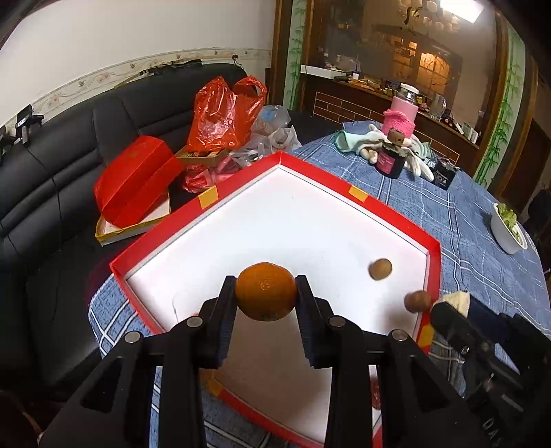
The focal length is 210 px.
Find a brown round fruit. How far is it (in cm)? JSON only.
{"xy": [264, 288], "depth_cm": 10.0}
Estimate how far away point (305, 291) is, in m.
0.104
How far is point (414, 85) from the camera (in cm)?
85.0
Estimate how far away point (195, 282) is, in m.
0.177
